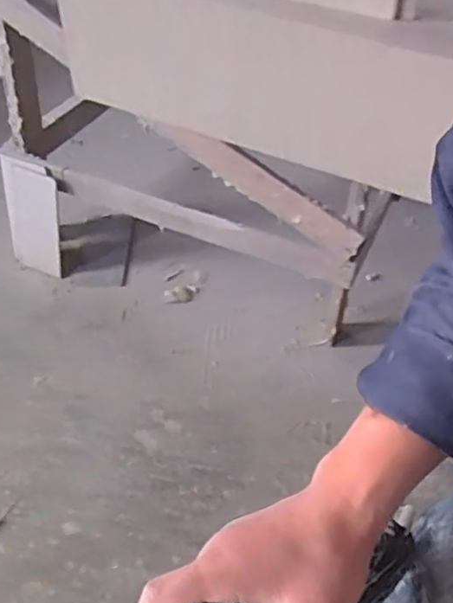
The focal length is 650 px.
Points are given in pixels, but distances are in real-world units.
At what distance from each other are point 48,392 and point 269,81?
937 millimetres

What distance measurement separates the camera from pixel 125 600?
1.242 metres

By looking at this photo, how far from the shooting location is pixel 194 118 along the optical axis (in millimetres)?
1149

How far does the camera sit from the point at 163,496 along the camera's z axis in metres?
1.411

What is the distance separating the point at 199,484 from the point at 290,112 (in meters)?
0.808

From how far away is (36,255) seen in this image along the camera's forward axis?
1940mm

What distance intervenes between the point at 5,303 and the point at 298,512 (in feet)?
5.264

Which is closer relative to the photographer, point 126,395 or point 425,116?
point 425,116

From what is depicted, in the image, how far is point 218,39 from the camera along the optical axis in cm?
107.7

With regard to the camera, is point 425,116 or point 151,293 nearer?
point 425,116

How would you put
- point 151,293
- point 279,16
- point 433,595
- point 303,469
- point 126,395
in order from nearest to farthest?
point 433,595 → point 279,16 → point 303,469 → point 126,395 → point 151,293

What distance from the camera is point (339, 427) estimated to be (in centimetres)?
155.2

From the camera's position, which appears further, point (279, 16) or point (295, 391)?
point (295, 391)

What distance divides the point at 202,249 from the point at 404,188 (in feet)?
3.191

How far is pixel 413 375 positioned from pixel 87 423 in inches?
49.28

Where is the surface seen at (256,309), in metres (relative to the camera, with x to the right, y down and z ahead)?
(0.088, 0.024, 1.836)

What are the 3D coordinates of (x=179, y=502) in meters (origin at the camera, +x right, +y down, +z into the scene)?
(-0.100, 0.437, 1.400)

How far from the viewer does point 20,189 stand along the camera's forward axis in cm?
184.2

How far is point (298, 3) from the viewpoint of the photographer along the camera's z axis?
3.521ft

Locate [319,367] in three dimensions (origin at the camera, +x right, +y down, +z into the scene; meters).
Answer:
(0.243, 0.173, 1.680)

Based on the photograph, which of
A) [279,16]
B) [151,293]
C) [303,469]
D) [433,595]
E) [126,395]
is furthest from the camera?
[151,293]

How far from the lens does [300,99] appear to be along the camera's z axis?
1.106 m

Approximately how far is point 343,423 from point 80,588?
696 mm
